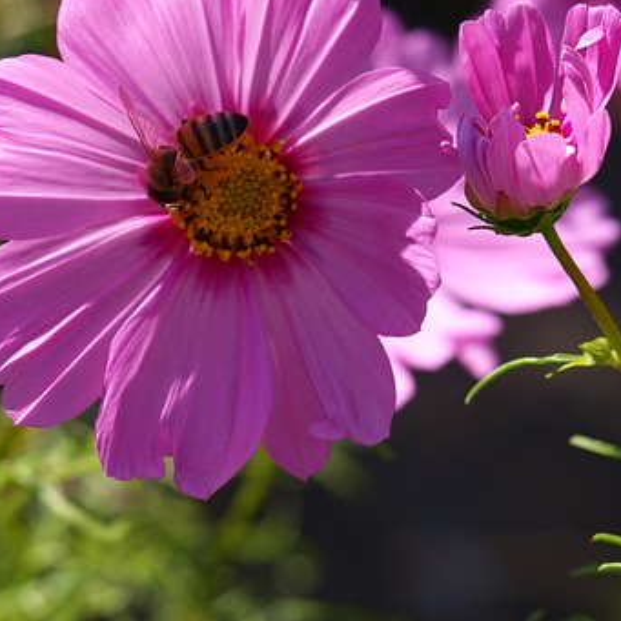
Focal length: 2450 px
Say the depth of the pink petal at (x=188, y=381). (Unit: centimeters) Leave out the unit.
28.2

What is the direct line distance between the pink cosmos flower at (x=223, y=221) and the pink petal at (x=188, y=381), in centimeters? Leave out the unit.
2.5

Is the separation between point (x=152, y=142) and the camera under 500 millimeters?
Yes.

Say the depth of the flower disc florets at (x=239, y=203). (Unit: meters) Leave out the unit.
0.302

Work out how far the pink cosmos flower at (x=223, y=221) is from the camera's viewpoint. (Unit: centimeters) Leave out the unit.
29.8

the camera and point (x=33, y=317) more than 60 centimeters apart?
No.

